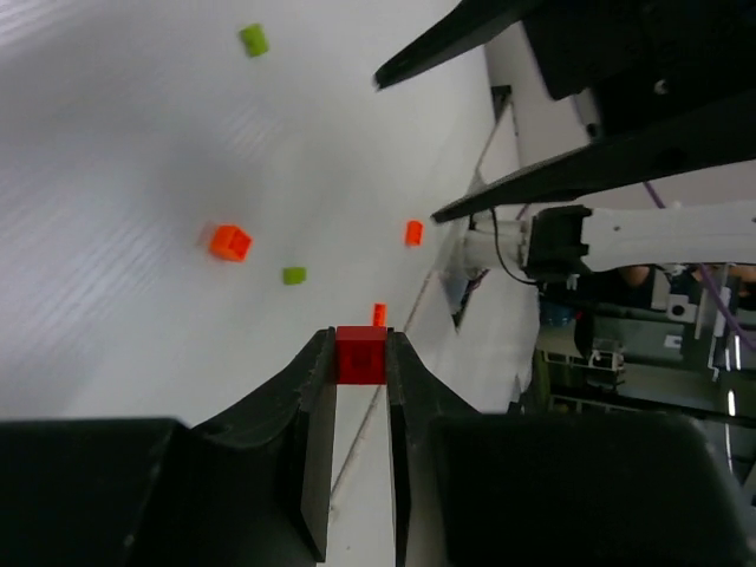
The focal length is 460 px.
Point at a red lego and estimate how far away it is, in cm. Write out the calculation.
Pixel: (360, 345)
Endpoints: (361, 326), (361, 384)
Size in the image = 384 − 326 = 58 px
Physical size ≈ 1.8 cm
Depth = focal length × physical size / size in the image = 460 × 1.8 / 58 = 14.3 cm
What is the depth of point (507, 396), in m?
0.95
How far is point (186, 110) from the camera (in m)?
0.24
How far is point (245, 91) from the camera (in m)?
0.28
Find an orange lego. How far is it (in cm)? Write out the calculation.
Pixel: (232, 242)
Endpoints: (215, 235), (247, 251)
Size in the image = √((247 − 215)² + (251 − 235)²) = 36 px
Physical size ≈ 2.0 cm
Depth = focal length × physical size / size in the image = 460 × 2.0 / 36 = 25.6 cm
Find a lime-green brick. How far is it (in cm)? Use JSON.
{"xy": [253, 38], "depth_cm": 27.6}
